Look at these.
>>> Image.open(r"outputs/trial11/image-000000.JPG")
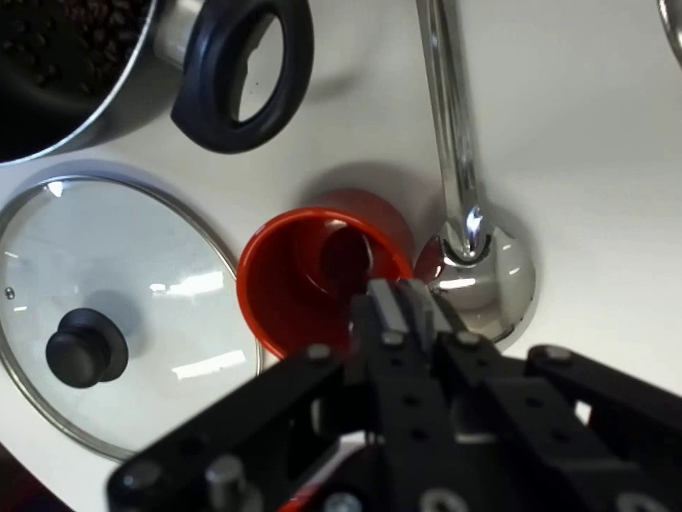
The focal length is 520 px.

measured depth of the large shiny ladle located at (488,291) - 0.321m
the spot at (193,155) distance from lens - 0.341m
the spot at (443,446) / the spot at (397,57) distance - 0.253m
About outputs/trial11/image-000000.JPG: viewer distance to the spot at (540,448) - 0.090m
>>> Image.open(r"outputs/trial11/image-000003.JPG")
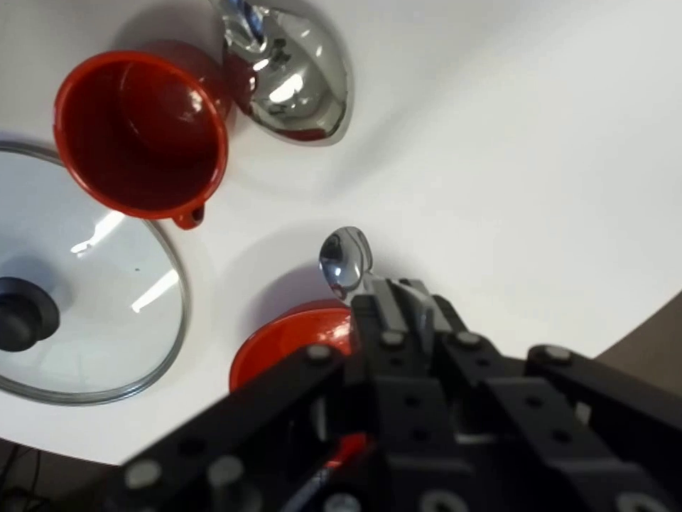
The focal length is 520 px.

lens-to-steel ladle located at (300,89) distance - 0.327m
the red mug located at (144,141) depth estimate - 0.342m
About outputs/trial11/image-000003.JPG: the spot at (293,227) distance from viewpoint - 0.390m
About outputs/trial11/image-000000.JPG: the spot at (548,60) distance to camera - 0.284m
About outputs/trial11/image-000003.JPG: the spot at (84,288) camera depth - 0.409m
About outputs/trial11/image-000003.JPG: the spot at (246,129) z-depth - 0.351m
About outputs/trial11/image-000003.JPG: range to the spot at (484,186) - 0.382m
